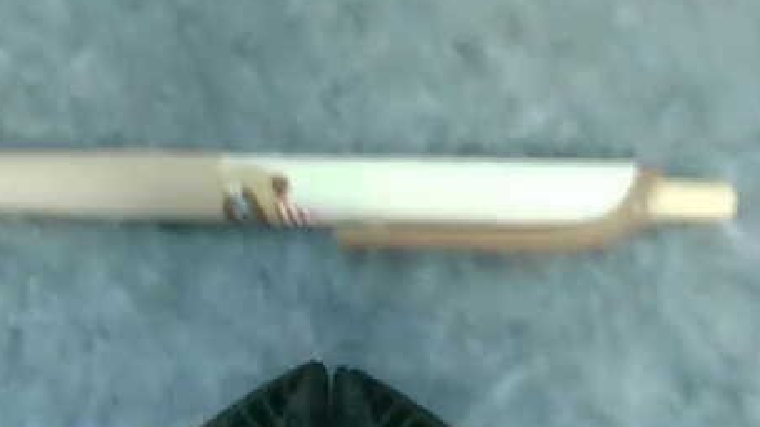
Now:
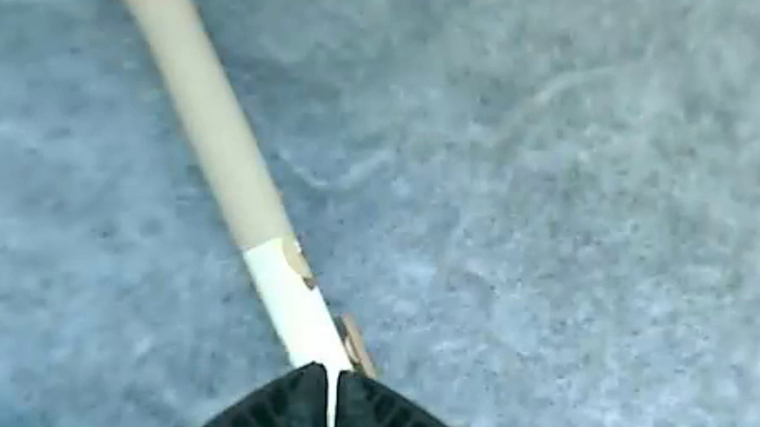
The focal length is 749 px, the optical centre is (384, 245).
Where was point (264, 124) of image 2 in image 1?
out of view
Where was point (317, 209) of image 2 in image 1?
out of view
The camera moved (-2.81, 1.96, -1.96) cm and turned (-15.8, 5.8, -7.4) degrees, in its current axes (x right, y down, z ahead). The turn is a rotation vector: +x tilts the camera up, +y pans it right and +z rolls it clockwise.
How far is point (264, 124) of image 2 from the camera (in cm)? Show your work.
In image 1: out of view, so can't triangulate
Depth ≈ 14.1 cm
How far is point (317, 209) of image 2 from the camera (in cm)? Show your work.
In image 1: out of view, so can't triangulate
Depth ≈ 13.9 cm
